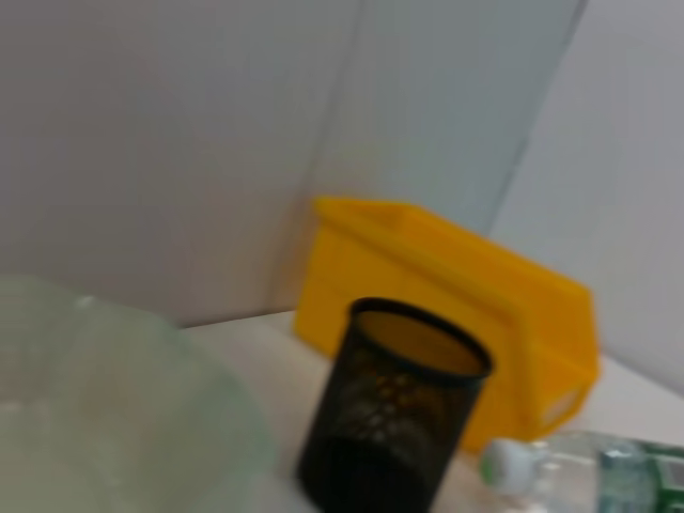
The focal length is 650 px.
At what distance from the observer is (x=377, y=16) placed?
50.6 cm

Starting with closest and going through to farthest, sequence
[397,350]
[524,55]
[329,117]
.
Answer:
[397,350] < [329,117] < [524,55]

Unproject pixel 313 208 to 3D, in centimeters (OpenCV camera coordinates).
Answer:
(-1.8, -4.3, 55.0)

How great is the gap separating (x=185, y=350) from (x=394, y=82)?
317 millimetres

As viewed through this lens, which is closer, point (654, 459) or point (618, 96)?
point (654, 459)

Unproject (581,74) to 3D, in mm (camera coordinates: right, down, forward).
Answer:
(294, -221, 781)

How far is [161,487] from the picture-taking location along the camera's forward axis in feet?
1.048

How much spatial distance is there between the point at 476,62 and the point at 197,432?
0.477m

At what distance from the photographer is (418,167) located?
65.5 cm

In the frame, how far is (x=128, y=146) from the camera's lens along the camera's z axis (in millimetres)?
387

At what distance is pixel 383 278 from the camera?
0.470 m

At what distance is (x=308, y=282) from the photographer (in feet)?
1.695

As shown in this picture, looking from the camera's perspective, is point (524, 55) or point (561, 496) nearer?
point (561, 496)

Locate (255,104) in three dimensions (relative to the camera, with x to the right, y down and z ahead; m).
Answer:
(-0.054, -0.107, 0.449)

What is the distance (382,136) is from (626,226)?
359 mm

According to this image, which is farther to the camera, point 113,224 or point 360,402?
point 113,224

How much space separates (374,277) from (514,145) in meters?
0.423

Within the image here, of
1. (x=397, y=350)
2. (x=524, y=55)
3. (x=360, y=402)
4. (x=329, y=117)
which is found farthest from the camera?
(x=524, y=55)

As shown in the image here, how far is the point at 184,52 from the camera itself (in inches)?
15.29

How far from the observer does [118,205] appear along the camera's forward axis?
39.9cm

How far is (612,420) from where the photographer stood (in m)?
0.609

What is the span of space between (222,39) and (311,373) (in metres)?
0.245

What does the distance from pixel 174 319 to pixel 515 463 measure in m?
0.256
